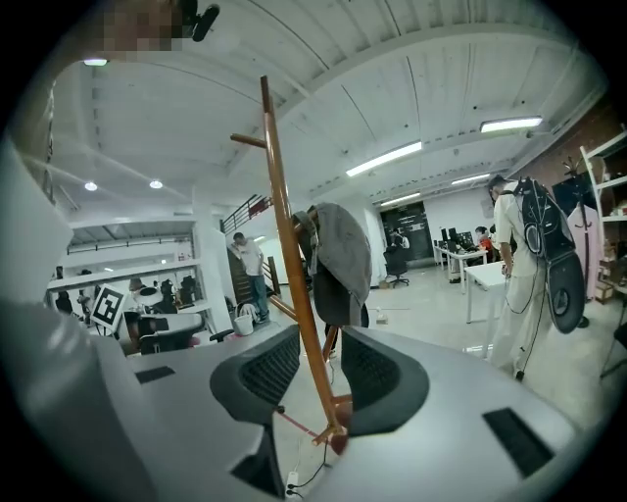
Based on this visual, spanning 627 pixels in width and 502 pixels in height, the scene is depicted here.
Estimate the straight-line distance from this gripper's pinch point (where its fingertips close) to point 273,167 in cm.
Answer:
28.6

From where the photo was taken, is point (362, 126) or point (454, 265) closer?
point (362, 126)

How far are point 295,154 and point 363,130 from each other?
3.585 feet

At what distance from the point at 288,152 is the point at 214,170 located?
1.158 metres

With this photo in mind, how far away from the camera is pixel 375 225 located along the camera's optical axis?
14.982 ft

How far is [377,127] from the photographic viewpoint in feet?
5.411

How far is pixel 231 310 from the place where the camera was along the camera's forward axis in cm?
328.3

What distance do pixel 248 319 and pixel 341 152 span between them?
3.147 meters

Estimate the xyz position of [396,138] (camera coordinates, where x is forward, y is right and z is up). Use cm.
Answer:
(187.3, 129.2, 185.8)

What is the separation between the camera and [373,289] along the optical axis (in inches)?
159.74

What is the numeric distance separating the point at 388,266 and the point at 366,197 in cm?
224.1

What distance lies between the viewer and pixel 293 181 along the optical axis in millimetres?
2939

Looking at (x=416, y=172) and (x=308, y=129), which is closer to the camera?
(x=308, y=129)

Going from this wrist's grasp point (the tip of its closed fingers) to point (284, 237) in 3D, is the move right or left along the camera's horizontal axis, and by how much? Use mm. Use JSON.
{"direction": "left", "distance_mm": 50}

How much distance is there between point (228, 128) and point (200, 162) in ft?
2.461

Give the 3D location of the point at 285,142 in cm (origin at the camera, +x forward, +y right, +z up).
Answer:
(176.9, -43.4, 154.9)

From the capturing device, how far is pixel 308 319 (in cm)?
25.2

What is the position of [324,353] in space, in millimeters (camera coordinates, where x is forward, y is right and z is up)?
(294, 18, -225)

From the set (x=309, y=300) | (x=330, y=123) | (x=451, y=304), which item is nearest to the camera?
(x=309, y=300)

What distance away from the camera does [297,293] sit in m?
0.254

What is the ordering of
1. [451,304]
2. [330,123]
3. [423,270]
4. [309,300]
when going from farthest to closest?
[423,270] > [451,304] > [330,123] > [309,300]

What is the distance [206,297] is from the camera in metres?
1.462

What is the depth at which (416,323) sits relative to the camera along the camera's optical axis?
1897 millimetres

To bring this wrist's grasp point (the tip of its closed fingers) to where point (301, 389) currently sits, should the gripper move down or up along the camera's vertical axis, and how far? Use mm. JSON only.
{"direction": "down", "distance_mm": 1364}

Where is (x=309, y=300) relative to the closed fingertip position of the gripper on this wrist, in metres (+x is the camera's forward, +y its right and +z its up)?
(0.152, -0.006, -0.032)

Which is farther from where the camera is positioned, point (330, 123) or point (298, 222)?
point (330, 123)

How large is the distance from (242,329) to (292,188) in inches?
118.19
